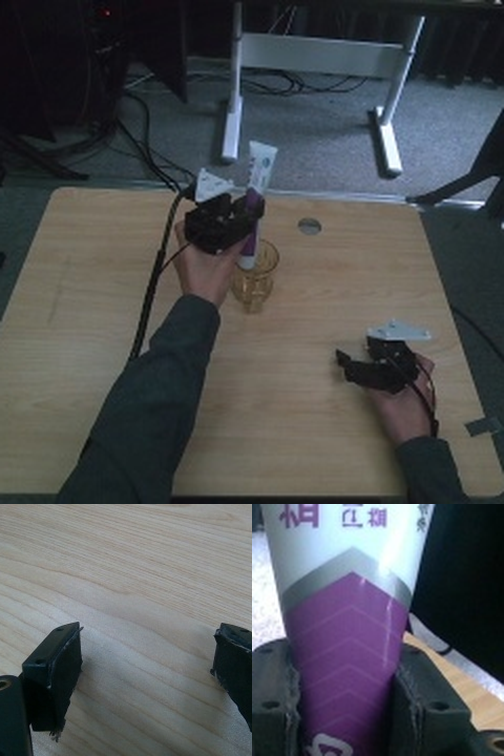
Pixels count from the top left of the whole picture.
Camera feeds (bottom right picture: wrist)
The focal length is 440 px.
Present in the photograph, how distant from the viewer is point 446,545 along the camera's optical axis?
140.5 centimetres

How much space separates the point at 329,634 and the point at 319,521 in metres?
0.021

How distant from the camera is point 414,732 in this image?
79 mm

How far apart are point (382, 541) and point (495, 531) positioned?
1274 mm

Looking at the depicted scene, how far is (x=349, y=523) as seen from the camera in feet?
0.274

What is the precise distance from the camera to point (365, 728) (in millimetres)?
91

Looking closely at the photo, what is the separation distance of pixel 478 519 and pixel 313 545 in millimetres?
1304

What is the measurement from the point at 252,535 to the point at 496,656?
1.517m

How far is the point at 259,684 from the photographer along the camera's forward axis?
0.270ft

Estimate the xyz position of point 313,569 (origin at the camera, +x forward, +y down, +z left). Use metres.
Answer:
(0.085, -0.012, 0.013)

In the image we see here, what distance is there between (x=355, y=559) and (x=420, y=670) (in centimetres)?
2.7

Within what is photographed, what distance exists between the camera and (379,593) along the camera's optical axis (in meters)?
0.088

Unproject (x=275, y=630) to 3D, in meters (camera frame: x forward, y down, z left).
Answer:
(1.606, -0.001, 0.386)

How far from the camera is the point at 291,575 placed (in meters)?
0.086

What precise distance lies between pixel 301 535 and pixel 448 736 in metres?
0.046

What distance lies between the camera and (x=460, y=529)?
53.77 inches

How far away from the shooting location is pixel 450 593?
1.428 meters

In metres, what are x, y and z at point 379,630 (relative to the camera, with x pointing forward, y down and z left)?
(0.089, 0.000, 0.000)

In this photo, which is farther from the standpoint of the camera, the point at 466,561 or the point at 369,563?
the point at 466,561
